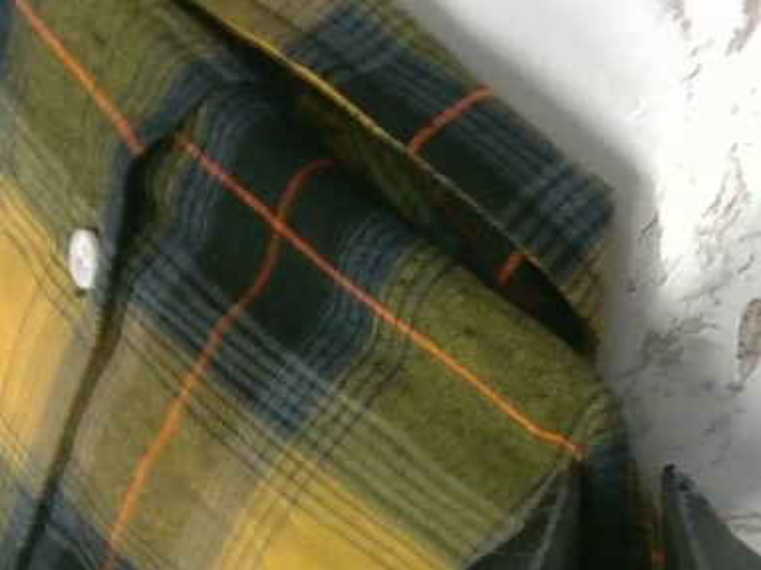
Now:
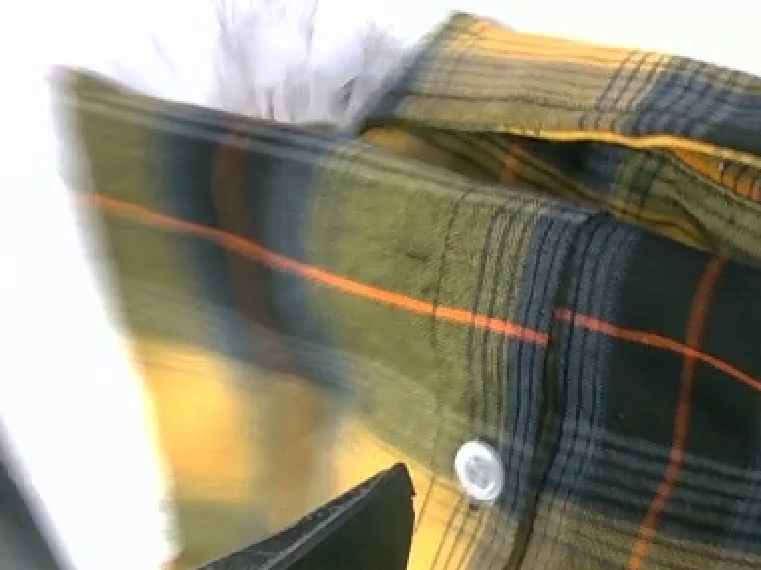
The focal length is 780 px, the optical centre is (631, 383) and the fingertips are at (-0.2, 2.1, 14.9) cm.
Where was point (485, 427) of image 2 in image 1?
[97, 220]
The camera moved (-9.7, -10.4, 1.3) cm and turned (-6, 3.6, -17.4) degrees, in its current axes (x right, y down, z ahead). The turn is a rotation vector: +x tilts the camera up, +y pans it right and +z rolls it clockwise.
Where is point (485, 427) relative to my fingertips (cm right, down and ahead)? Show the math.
Same point in image 1: (97, 220)
Lens distortion: small
With the camera's turn undone = (97, 220) rotated by (6, -3.6, 17.4) degrees = (93, -52)
Disparity in y = -52 − 427 = -479 px
Pixels from centre = -52 − 383 = -435 px
Depth = (focal length × move down − pixels from centre × move ahead) / disparity = (780 × (-10.4) − (-435) × 1.3) / (-479) = (-8112 − (-565.5)) / (-479) = -7546.5 / (-479) = 15.8 cm
Right of the camera = (x − centre x) × depth / focal length = (485 − 631) × 15.8 / 780 = -3.0 cm
Down from the camera = (y − centre y) × depth / focal length = (427 − 383) × 15.8 / 780 = 0.9 cm
From the fingertips = (right, down, depth) − fingertips = (-3.0, 0.9, 15.8) − (-0.2, 2.1, 14.9) = (-2.8, -1.2, 0.9) cm
Between the fingers? maybe
